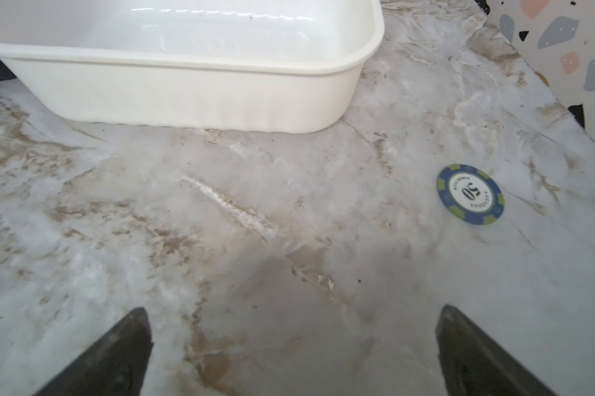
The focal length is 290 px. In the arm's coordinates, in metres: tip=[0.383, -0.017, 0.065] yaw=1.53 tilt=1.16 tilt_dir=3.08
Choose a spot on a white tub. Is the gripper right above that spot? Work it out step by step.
White tub: pixel (203, 30)
Where the gripper would land: (292, 349)
Gap right in the image ~ -0.087 m
Gap up in the image ~ 0.241 m
Image right, in the arm's axes = (cos(yaw), sin(yaw)) = (cos(1.53), sin(1.53)) = (0.041, 0.999)
Image up, in the arm's axes = (-sin(yaw), cos(yaw)) = (-0.999, 0.041)
Move = gap right * image right + gap up * image up = -0.087 * (0.041, 0.999) + 0.241 * (-0.999, 0.041) = (-0.244, -0.077) m
New position = tip + move = (0.383, -0.017) + (-0.244, -0.077) = (0.139, -0.094) m
Length of the move = sqrt((-0.244)**2 + (-0.077)**2) = 0.256 m
Lined up (within 0.02 m)? 0.256 >= 0.02, so no
